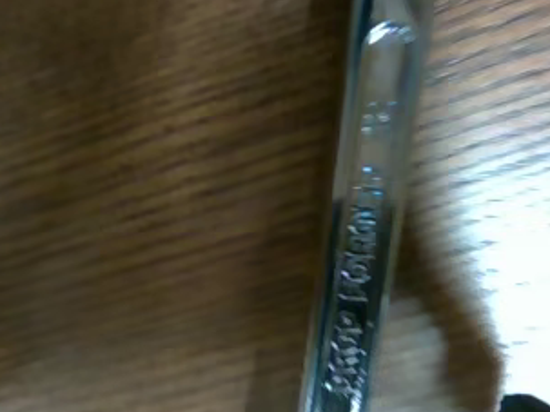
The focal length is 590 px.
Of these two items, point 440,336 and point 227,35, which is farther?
point 440,336

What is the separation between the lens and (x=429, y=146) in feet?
0.28

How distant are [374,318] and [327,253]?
0.01 metres

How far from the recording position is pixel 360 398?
0.313ft

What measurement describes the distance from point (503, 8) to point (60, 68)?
0.06m

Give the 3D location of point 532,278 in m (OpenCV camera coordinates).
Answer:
(0.040, 0.011, 0.096)

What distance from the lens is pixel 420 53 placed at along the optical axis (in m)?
0.08

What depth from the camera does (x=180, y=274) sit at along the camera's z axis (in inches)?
3.54

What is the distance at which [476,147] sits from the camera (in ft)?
0.29

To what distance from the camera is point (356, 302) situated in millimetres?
90

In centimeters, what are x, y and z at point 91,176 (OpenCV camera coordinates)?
(-2.7, -0.4, 8.3)

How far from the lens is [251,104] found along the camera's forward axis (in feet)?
0.27

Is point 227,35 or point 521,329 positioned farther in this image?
point 521,329

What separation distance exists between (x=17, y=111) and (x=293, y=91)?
3.8 cm

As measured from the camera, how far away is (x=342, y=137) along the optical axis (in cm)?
8.3

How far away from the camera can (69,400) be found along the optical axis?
0.10 m

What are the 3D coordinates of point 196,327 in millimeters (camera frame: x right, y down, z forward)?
(-13, 19, 94)
